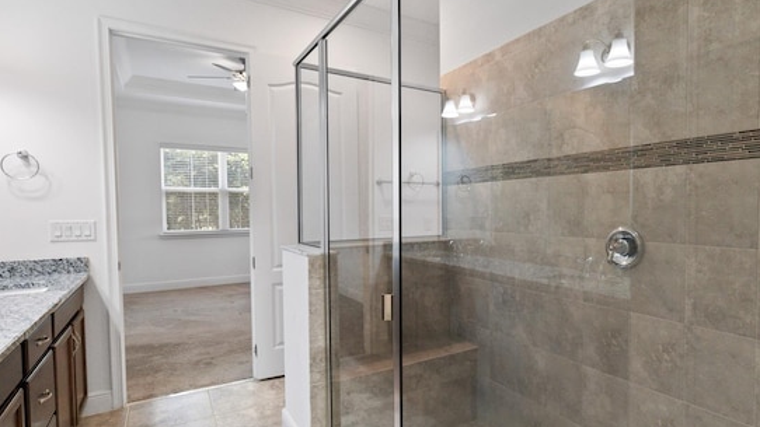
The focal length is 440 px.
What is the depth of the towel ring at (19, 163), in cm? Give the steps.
Edges: (0, 166), (41, 167)
True size ≈ 23.7 cm
Size in pixels = √((41 - 0)² + (167 - 166)²) = 41 px
Depth = focal length · true size / size in pixels = 440 · 23.7 / 41 = 254.3 cm
